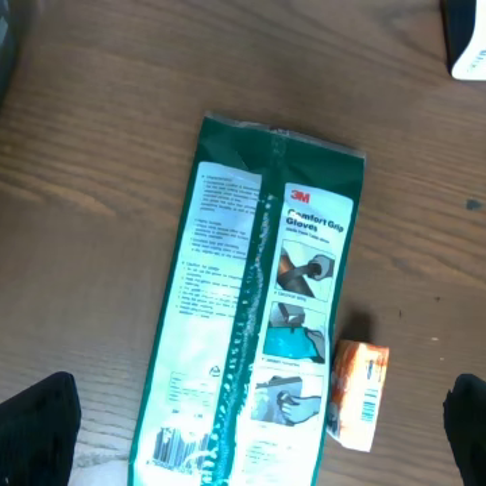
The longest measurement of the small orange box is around 3.0 inches.
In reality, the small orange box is 1.4 inches wide.
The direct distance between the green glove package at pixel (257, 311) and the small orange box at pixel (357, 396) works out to 3.7 inches.
